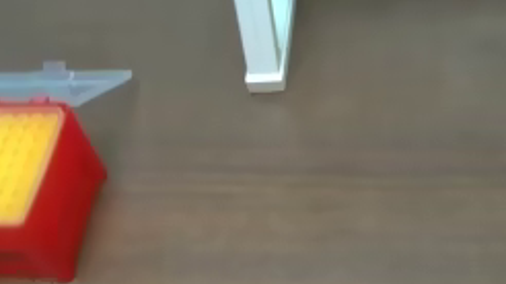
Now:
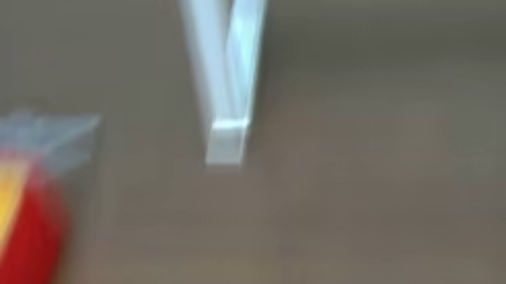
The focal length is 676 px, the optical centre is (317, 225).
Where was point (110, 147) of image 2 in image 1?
[142, 97]
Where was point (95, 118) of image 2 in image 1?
[129, 71]
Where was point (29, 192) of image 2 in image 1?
[63, 143]
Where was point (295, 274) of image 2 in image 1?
[328, 225]
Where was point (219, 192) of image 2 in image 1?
[251, 142]
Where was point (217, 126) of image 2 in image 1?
[249, 75]
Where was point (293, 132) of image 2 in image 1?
[326, 81]
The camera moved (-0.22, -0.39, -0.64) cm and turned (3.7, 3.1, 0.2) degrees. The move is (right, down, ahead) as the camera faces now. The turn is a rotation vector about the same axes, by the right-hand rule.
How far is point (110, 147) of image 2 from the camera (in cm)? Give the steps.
In image 1: (142, 97)
Lens distortion: small
With the camera's turn undone = (142, 97) rotated by (-3.7, -3.1, -0.2) degrees = (104, 141)
Parallax in x = 104 - 110 = -6 px, too small to triangulate
Depth by eye ~ 46.2 cm
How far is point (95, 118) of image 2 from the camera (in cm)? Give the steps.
In image 1: (129, 71)
Lens distortion: small
With the camera's turn undone = (129, 71) rotated by (-3.7, -3.1, -0.2) degrees = (91, 115)
Parallax in x = 91 - 95 = -4 px, too small to triangulate
Depth by eye ~ 47.9 cm
